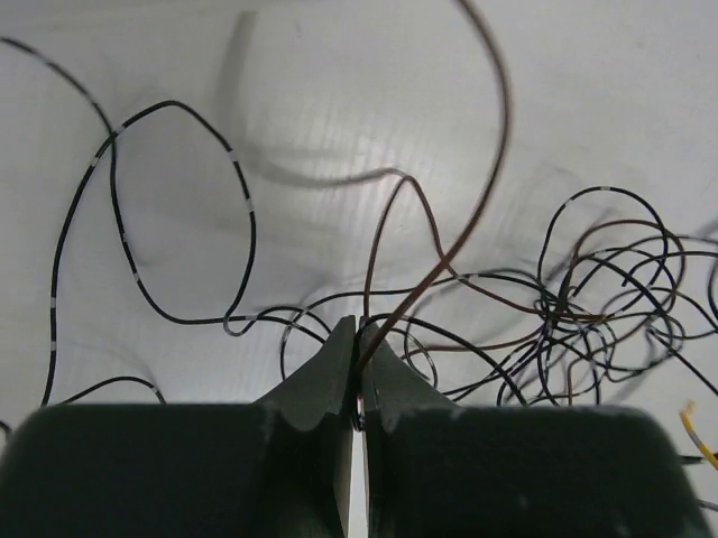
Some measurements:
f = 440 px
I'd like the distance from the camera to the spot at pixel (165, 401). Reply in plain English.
Depth: 16.7 cm.
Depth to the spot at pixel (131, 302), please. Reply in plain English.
15.2 cm from the camera.
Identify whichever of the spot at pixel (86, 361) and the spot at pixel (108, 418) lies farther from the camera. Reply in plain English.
The spot at pixel (86, 361) lies farther out.
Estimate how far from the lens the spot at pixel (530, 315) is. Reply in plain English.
About 20.0 cm.
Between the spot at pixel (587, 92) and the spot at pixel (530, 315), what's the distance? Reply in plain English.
~9.5 cm
